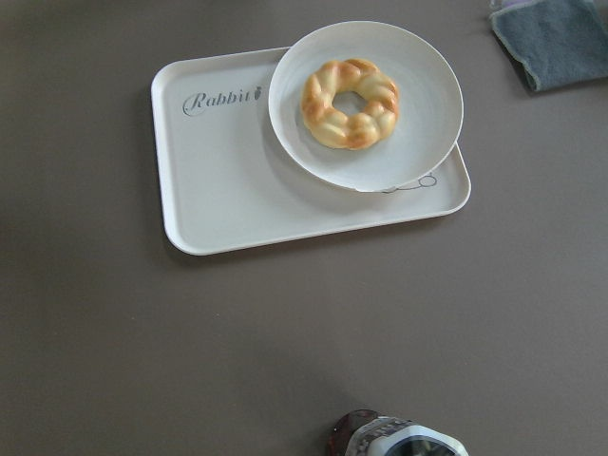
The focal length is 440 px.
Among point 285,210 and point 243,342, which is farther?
point 285,210

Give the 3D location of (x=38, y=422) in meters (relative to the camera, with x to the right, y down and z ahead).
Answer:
(-0.224, 0.162, 0.371)

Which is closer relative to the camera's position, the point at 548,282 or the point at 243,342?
the point at 243,342

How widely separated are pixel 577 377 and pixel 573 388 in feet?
0.03

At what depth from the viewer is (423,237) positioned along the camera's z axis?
0.44 metres

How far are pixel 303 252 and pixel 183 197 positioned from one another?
5.18 inches

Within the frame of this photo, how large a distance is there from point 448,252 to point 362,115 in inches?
6.30

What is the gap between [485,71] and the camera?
1.664 feet

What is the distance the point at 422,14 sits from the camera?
532 millimetres

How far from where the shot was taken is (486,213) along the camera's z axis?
1.469 feet

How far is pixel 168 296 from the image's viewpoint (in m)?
0.41

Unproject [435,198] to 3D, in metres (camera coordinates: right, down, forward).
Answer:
(0.133, -0.033, 0.450)

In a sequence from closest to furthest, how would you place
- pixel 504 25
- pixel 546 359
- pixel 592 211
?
1. pixel 546 359
2. pixel 592 211
3. pixel 504 25

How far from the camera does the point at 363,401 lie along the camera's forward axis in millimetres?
384

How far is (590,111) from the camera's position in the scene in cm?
49.3

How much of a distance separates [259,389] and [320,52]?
0.36m

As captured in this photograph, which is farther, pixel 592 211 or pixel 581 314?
pixel 592 211

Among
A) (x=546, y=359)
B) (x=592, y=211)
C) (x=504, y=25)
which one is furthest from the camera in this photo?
(x=504, y=25)

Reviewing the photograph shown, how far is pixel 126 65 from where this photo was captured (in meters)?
0.49

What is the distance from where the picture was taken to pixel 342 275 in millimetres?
422

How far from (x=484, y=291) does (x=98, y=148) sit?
16.23 inches

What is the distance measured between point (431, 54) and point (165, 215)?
32.4 centimetres

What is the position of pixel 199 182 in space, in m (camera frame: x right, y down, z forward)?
(-0.106, -0.048, 0.446)
